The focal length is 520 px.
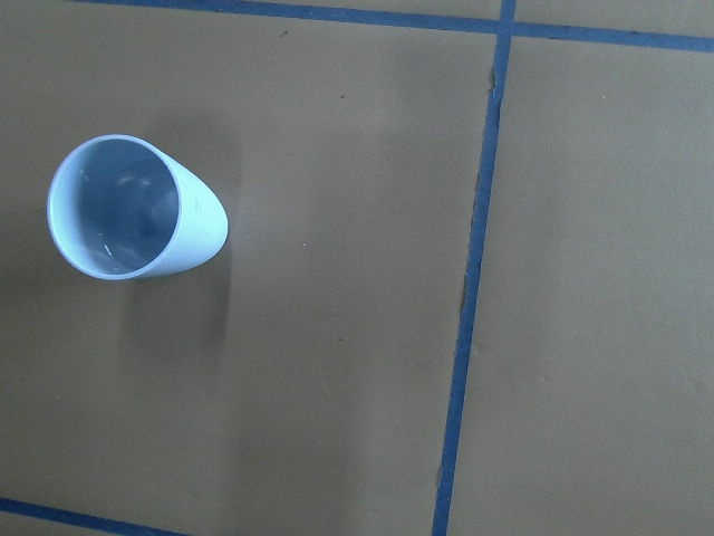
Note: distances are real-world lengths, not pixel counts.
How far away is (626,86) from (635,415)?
227 millimetres

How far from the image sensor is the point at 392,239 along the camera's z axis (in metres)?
0.371

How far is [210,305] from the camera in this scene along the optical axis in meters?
0.382

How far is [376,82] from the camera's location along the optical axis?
14.77 inches

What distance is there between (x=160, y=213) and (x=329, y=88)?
15.2 centimetres

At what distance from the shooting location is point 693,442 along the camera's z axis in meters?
0.347

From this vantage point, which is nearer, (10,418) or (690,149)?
(690,149)

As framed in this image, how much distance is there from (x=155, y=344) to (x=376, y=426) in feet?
0.572

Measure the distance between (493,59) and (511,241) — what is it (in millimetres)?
131

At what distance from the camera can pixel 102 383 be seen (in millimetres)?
389

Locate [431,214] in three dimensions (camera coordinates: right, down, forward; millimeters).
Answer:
(52, -37, 369)

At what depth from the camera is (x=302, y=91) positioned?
38.0 cm

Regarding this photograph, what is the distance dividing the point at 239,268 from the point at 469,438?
0.205m

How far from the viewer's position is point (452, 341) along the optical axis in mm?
365

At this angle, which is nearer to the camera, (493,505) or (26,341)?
(493,505)

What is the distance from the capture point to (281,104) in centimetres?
38.1

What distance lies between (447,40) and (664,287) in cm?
22.9

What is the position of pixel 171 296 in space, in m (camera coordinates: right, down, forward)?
(-0.140, 0.023, 0.385)

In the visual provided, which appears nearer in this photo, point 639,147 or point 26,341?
point 639,147

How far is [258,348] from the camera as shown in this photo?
1.240 feet

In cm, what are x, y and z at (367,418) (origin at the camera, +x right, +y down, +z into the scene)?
(0.7, 10.9, 36.9)
